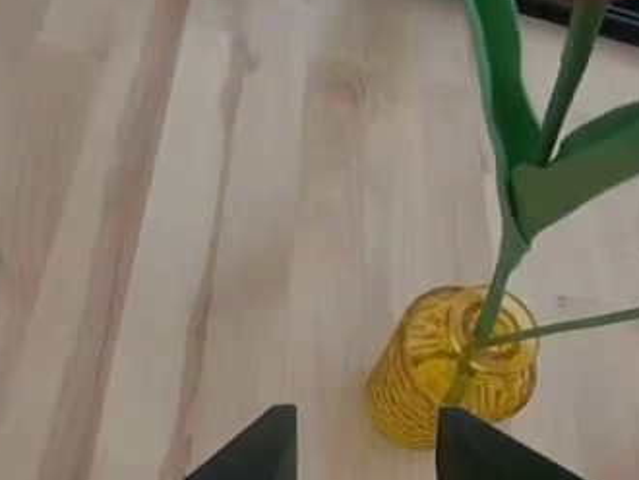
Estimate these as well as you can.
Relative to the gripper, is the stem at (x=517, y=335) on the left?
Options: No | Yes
No
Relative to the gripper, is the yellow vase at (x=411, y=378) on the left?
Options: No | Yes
No
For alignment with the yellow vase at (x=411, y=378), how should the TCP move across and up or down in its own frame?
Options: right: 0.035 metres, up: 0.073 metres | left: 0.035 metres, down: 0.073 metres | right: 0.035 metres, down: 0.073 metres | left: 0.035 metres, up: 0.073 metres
right: 0.035 metres, down: 0.073 metres
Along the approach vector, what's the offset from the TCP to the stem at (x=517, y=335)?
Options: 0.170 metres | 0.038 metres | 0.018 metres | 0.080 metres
0.170 metres
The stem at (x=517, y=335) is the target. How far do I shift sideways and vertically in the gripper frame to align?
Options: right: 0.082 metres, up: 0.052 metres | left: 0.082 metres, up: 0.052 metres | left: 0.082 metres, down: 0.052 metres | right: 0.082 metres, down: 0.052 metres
right: 0.082 metres, down: 0.052 metres
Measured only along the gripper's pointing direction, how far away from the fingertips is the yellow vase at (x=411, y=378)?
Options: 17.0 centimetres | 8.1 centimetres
17.0 centimetres
